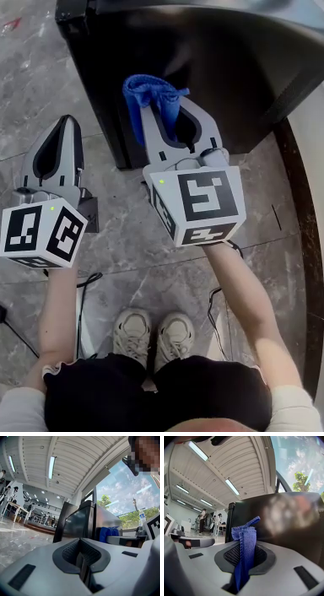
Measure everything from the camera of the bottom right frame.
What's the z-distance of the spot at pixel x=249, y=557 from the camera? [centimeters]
7.6 centimeters.
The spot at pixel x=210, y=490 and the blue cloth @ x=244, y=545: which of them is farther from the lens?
The spot at pixel x=210, y=490.
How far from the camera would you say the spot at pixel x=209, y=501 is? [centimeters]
414.4 centimeters.
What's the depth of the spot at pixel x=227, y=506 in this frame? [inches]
194.1 inches.
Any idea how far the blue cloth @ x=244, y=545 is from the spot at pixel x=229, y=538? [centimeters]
7.3 centimeters.
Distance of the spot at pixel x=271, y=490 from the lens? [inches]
79.2 inches.
